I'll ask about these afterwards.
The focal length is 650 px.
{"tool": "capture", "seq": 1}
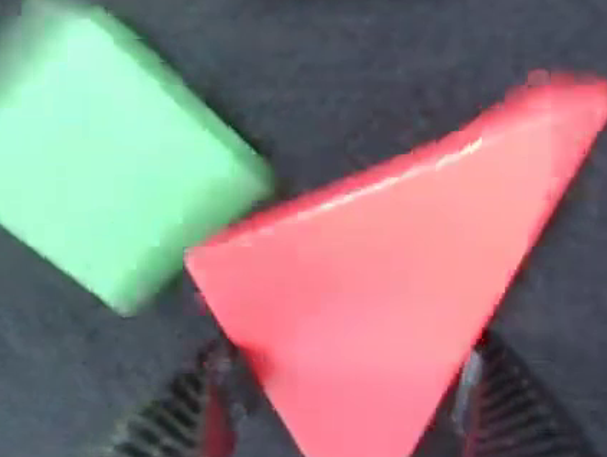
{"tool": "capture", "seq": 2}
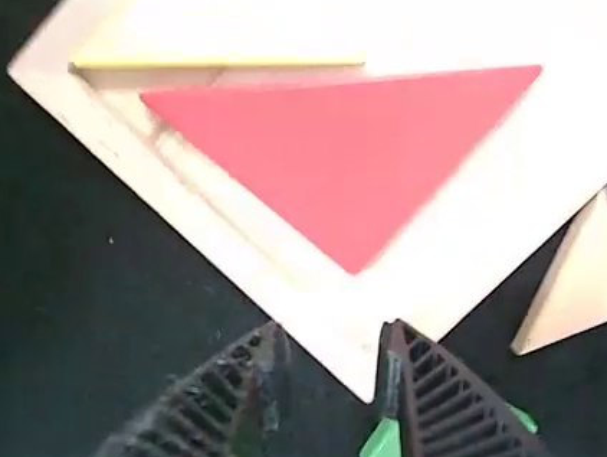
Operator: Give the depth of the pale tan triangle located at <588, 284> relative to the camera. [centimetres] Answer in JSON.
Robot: {"result_cm": 17.3}
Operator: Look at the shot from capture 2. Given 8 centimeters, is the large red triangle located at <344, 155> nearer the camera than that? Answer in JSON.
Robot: {"result": false}
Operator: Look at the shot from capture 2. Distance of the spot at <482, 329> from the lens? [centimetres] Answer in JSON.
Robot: {"result_cm": 17.8}
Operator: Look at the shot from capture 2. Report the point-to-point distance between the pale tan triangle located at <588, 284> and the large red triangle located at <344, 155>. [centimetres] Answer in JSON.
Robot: {"result_cm": 7.5}
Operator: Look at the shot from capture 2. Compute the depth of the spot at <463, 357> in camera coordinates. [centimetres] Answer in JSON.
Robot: {"result_cm": 17.9}
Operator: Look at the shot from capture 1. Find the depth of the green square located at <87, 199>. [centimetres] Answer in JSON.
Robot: {"result_cm": 10.5}
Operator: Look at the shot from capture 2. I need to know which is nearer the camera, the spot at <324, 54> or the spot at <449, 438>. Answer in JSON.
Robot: {"result": "spot at <449, 438>"}
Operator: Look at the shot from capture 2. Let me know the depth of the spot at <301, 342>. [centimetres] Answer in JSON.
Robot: {"result_cm": 17.6}
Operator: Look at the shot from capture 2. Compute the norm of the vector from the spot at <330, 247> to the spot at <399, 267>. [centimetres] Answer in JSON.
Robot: {"result_cm": 1.9}
